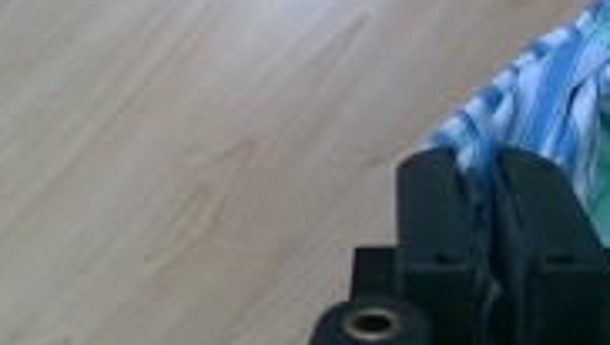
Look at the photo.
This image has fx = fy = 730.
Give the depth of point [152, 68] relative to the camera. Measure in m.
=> 0.330 m.
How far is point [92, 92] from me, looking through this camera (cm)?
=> 33.3 cm.
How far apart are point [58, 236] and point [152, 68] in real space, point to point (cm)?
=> 8.3 cm.
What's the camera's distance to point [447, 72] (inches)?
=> 11.1 in.
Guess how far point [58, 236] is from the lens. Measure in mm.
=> 297 mm.
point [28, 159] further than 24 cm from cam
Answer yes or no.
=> Yes.
